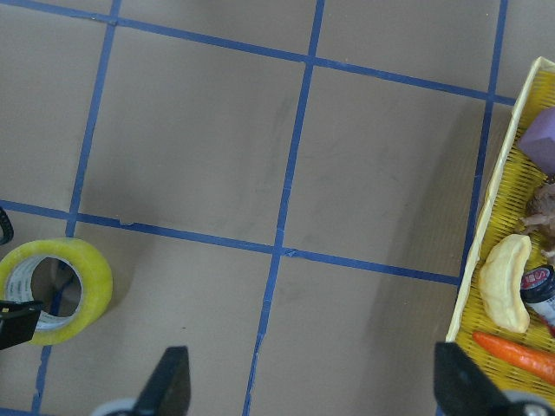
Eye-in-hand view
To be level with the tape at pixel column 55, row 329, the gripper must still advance 25.5 cm.
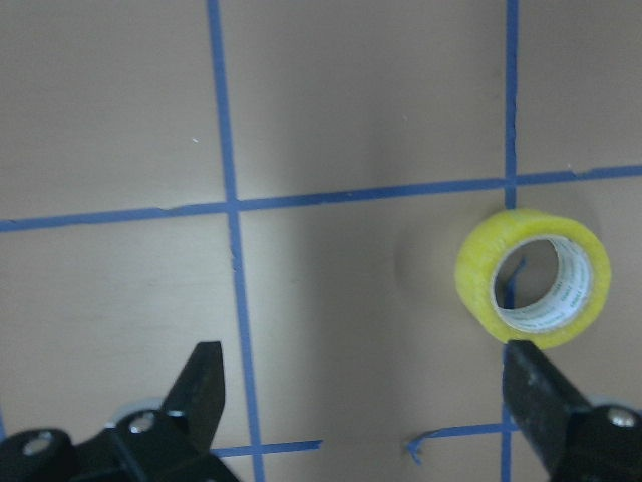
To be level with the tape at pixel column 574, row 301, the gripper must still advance 22.4 cm.
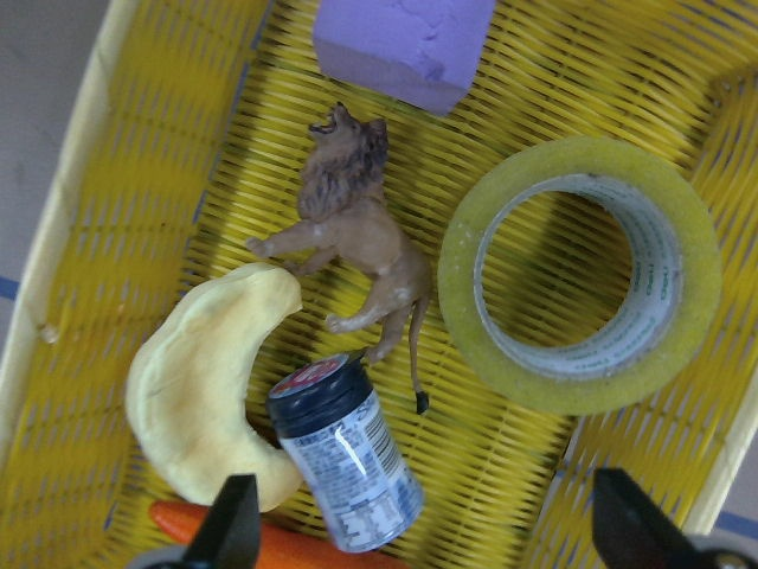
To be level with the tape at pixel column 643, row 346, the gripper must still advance 6.9 cm.
